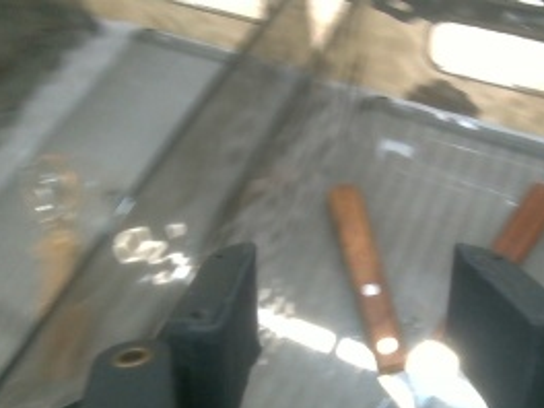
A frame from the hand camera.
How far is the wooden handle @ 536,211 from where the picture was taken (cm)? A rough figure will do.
I'd say 22 centimetres.
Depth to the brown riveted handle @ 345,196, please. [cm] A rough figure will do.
23 centimetres.
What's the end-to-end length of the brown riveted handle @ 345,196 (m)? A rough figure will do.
Around 0.10 metres long.
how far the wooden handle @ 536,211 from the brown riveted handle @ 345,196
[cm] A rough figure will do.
Somewhere around 9 centimetres.
